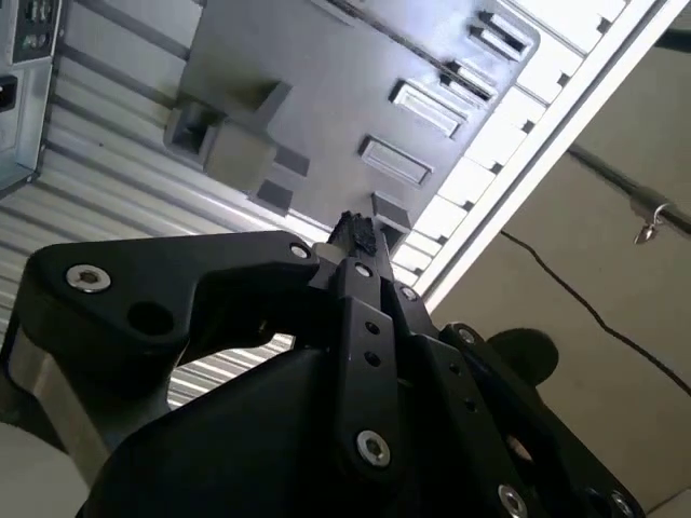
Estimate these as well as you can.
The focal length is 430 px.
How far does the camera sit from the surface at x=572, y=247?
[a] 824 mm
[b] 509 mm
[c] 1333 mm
c
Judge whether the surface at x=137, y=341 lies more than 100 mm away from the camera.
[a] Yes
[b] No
b
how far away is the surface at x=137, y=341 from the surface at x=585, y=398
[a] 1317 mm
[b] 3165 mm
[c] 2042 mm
c
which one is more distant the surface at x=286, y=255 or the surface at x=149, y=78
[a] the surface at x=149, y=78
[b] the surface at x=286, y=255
a
